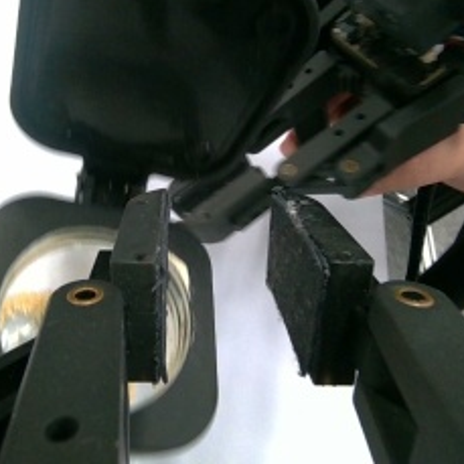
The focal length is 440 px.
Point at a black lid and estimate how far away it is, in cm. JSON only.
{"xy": [157, 65], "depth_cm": 11.9}
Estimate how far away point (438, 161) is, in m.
0.182
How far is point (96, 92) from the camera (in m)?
0.125
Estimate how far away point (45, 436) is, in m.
0.048
